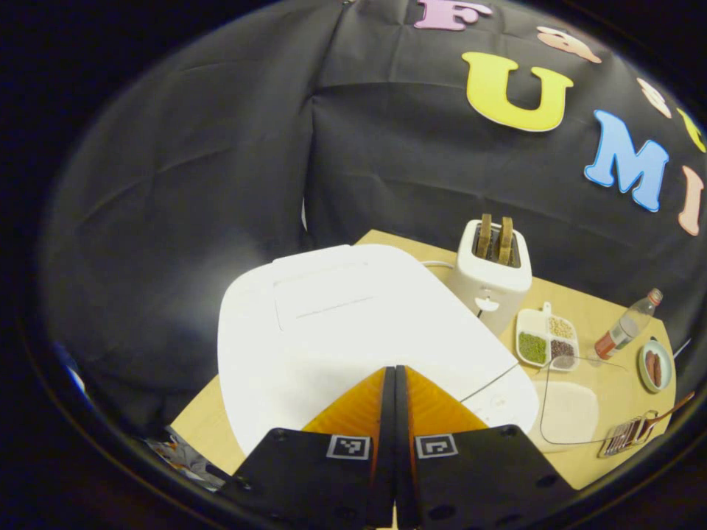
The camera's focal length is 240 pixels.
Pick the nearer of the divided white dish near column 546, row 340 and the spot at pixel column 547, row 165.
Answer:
divided white dish near column 546, row 340
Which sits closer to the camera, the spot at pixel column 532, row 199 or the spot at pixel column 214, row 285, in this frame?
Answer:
spot at pixel column 532, row 199
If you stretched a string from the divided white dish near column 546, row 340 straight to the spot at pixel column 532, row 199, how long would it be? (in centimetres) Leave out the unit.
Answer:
49.1
